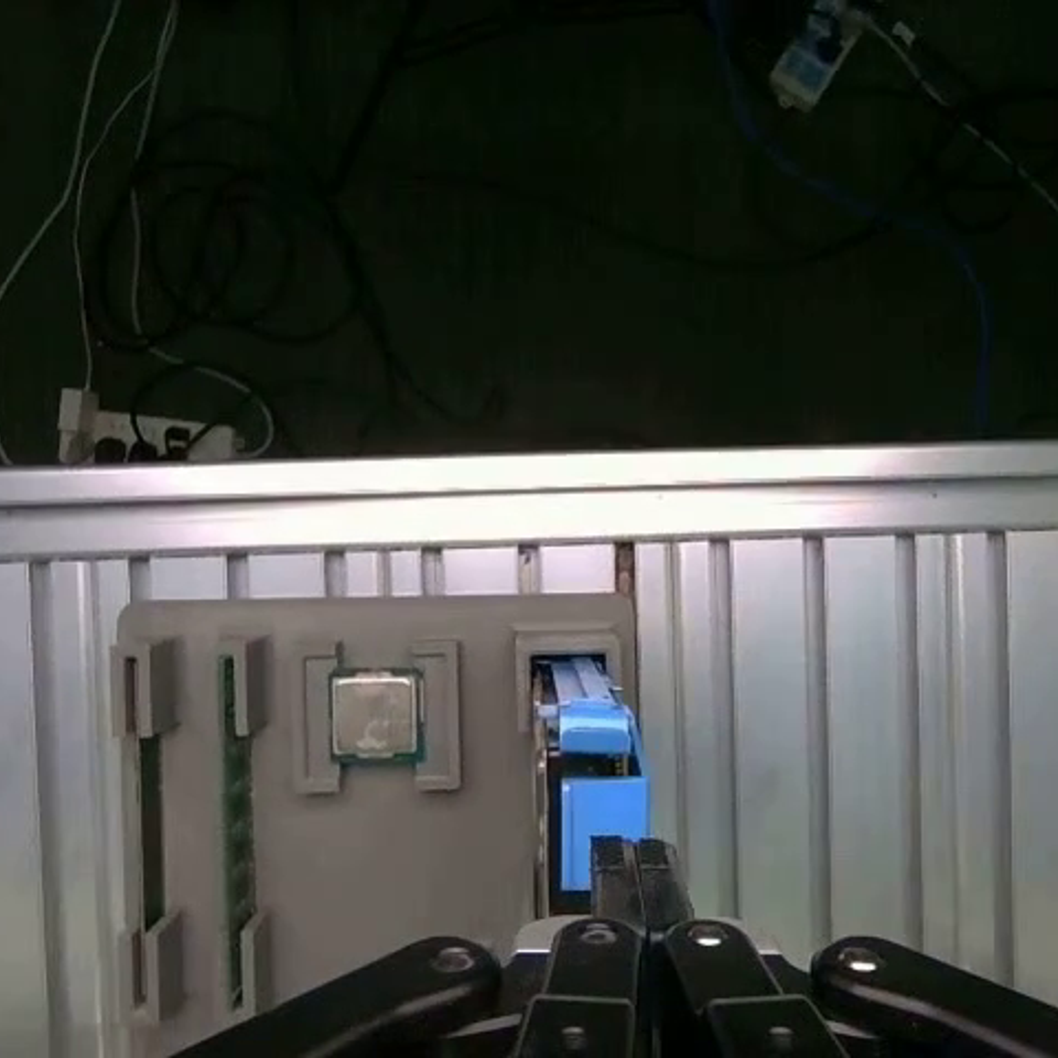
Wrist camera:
1. For a two-finger grasp, how wide is the processor chip?
(A) 0.165 m
(B) 0.059 m
(C) 0.098 m
(D) 0.035 m
D
2. what is distance of the processor chip to the camera
(A) 0.338 m
(B) 0.174 m
A
